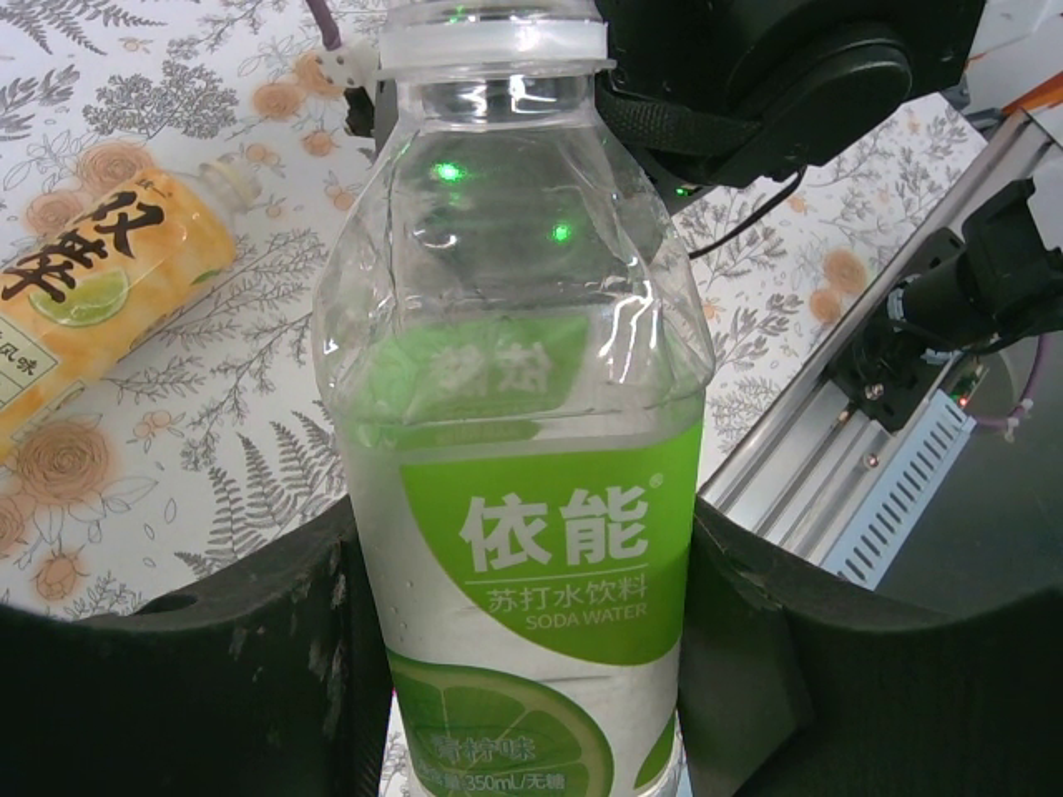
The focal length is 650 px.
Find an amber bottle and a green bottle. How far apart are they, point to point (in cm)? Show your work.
Amber bottle: pixel (92, 299), depth ≈ 29.8 cm
Green bottle: pixel (515, 334), depth ≈ 8.3 cm
Offset across the image ≈ 20.3 cm
Depth offset = 29.8 − 8.3 = 21.5 cm
Distance = √(offset across the image² + depth offset²) = √(20.3² + 21.5²) = 29.6 cm
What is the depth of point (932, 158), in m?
0.580
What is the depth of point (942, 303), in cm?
45.4
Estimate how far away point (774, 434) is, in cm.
44.7
